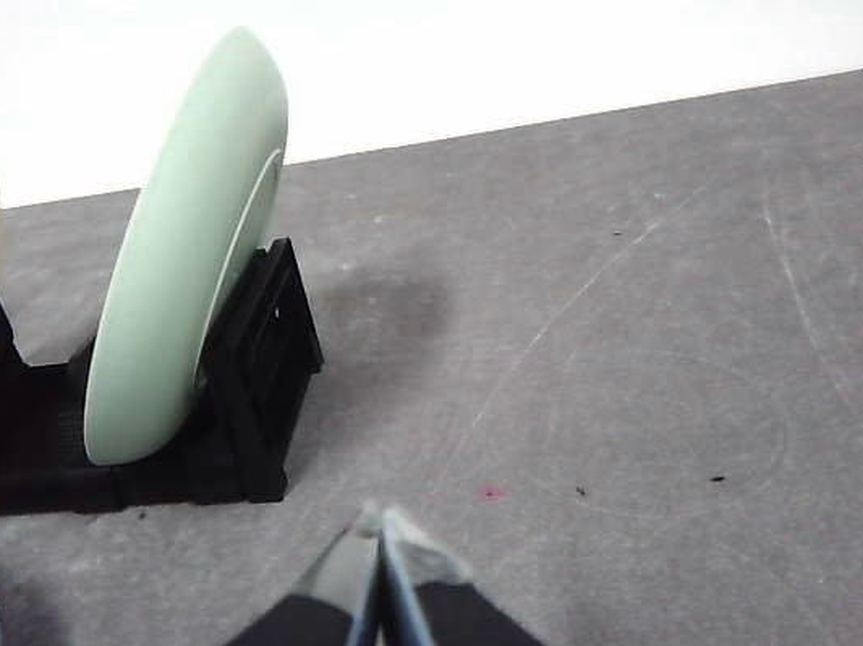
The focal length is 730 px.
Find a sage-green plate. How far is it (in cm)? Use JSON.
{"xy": [198, 225], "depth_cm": 24.6}
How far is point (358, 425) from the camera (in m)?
0.365
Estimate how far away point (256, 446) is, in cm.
31.5
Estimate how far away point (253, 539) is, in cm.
31.1
